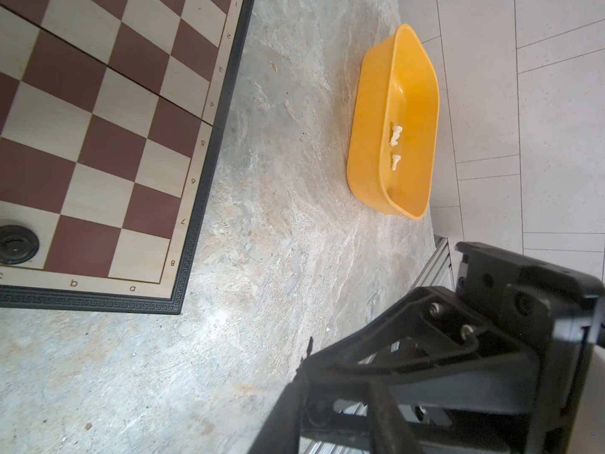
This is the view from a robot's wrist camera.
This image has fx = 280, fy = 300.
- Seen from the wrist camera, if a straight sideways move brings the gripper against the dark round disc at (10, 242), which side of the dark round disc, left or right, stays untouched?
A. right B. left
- B.
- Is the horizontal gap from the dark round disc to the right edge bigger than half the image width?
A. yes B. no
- A.
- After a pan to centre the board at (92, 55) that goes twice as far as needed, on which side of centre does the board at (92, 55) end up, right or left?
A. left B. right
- B.
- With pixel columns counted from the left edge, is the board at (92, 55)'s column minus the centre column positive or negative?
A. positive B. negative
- B.
